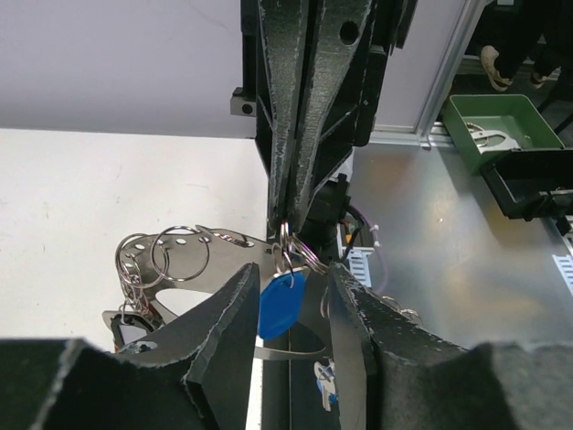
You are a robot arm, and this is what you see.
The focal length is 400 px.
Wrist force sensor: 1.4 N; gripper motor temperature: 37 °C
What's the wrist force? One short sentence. The wrist force sensor reads 1.4 N.
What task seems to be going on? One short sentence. The robot seems to be handling a bunch of rings with a blue key-like item on it.
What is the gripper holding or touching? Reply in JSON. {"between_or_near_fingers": "blue-headed item on metal rings", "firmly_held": "unclear"}
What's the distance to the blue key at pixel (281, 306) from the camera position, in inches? About 6.9in.
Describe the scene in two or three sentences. A dark gripper reaches toward a bunch of metal rings and a blue-headed item, next to another dark mechanical arm or jaw. A flat metal piece with rings on it lies behind them, against a white surface. To the right are a grey surface, a green tray with something pale in it, and part of a person's legs and shoes.
